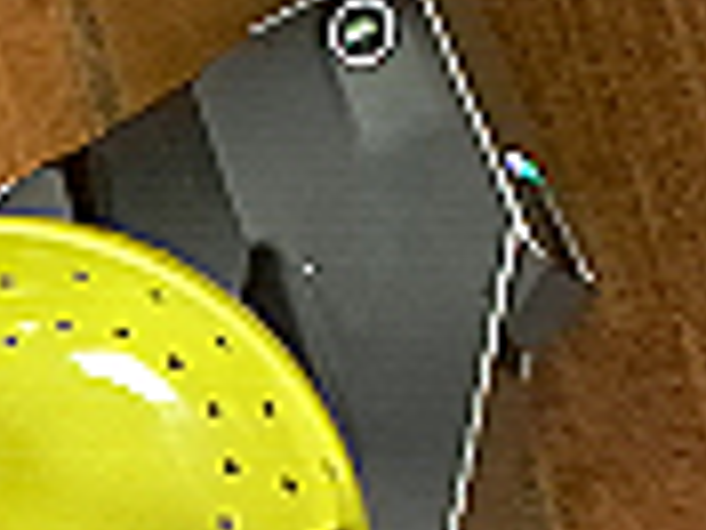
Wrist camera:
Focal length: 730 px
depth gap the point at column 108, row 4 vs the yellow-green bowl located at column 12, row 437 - 83.7 cm
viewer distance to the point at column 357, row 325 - 60.5 cm
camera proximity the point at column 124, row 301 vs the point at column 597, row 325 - the point at column 124, row 301
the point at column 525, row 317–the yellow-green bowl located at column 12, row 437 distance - 48.0 cm
